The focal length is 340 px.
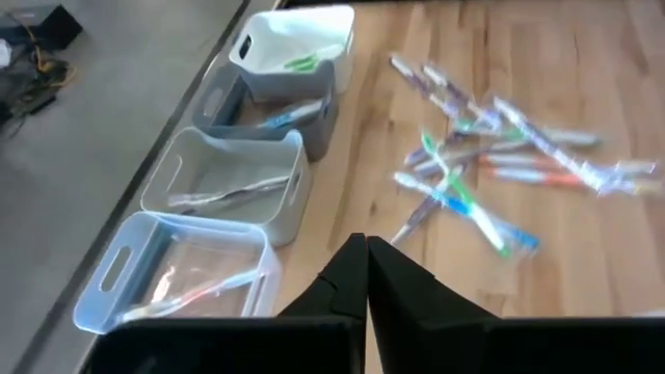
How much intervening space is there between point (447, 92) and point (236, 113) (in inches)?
14.48

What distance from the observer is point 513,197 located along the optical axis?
0.440m

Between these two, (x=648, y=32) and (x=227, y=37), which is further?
(x=227, y=37)

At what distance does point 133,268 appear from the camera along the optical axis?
43.9cm

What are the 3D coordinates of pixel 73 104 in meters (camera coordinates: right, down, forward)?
(-1.778, -0.590, 2.252)

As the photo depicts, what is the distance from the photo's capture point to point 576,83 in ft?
1.768

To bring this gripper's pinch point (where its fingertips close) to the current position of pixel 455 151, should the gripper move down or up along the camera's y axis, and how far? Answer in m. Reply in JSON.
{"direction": "up", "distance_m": 0.079}

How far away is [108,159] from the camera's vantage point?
73.75 inches

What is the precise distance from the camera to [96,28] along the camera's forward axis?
9.496 ft

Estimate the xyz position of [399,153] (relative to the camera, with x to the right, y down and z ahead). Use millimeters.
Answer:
(97, -58, 514)

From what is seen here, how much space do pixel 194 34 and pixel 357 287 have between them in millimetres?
2998

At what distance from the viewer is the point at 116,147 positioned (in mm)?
1929

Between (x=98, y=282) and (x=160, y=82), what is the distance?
222.9 cm

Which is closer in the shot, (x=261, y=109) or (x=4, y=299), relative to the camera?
(x=261, y=109)

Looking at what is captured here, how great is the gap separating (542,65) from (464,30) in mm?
170

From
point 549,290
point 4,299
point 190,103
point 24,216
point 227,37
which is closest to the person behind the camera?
point 549,290

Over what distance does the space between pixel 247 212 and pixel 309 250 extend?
0.111 m

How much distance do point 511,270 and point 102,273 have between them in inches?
19.28

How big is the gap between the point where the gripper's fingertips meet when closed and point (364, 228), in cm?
34.4

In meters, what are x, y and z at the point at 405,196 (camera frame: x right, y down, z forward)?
(0.097, 0.008, 0.468)

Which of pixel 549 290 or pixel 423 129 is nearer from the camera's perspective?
pixel 549 290

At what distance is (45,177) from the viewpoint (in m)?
1.859

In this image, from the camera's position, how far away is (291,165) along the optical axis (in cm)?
48.9

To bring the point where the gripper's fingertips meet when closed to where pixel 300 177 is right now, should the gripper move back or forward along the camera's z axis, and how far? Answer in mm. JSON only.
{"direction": "forward", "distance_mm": 334}

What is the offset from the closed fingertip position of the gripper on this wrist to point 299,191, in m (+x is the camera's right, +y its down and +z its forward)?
(-0.058, -0.019, 0.337)

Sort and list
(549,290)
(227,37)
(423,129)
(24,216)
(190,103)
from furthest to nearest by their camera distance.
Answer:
(227,37), (190,103), (24,216), (423,129), (549,290)

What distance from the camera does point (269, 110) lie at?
60.3cm
